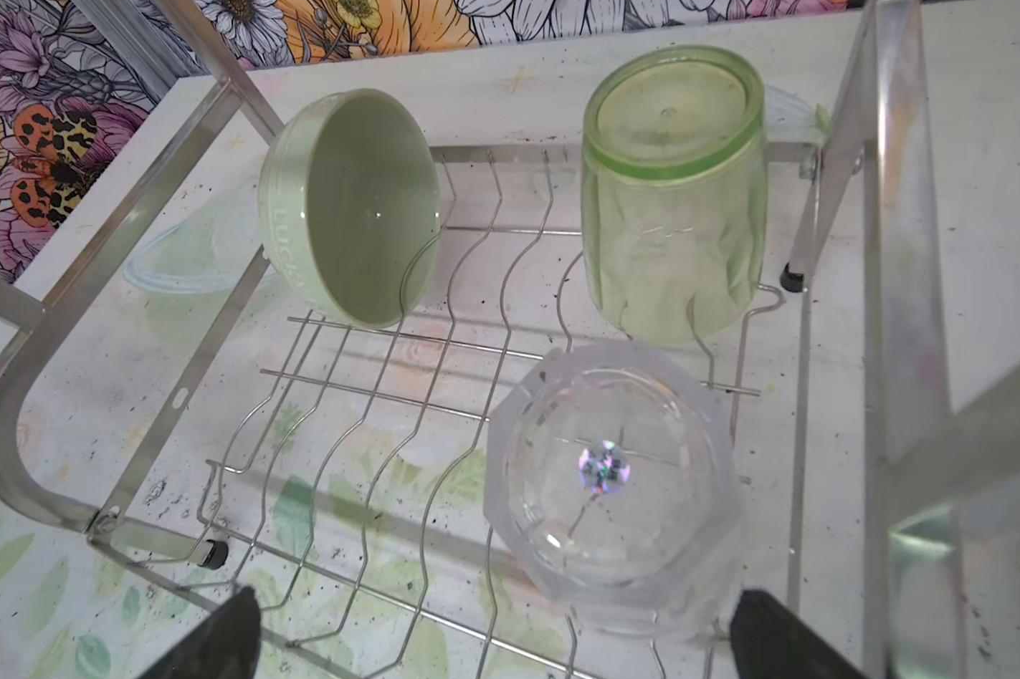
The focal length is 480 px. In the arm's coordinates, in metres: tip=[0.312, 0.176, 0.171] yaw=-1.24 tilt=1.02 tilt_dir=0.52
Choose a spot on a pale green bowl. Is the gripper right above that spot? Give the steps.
Pale green bowl: pixel (346, 185)
Going straight down, the gripper lands at: (593, 631)
Gap right in the image ≈ -0.096 m
Gap up in the image ≈ 0.192 m
Image right, in the arm's axes = (cos(yaw), sin(yaw)) = (cos(-1.24), sin(-1.24)) = (0.325, -0.946)
Image up, in the arm's axes = (-sin(yaw), cos(yaw)) = (0.946, 0.325)
Move = gap right × image right + gap up × image up = -0.096 × (0.325, -0.946) + 0.192 × (0.946, 0.325) = (0.150, 0.153) m
Target = tip + move = (0.312, 0.176) + (0.150, 0.153) = (0.462, 0.329) m
Distance to move = √(0.150² + 0.153²) = 0.214 m
Lined up (within 0.02 m)? 0.214 ≥ 0.02, so no
